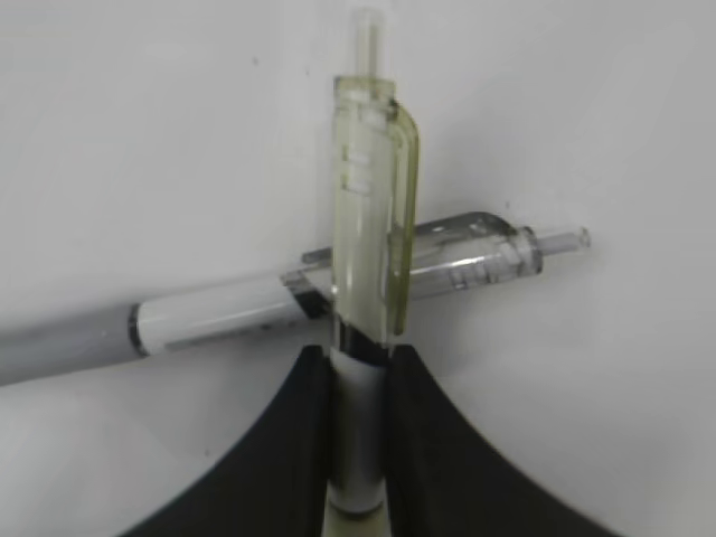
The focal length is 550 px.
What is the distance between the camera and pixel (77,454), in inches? 4.9 in
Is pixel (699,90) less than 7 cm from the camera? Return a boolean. False
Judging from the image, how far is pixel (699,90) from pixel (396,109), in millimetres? 73 mm
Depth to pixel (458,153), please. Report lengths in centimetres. 12.0 cm
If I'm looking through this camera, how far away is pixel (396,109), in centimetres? 9.6 cm
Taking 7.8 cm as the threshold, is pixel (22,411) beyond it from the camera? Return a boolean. True
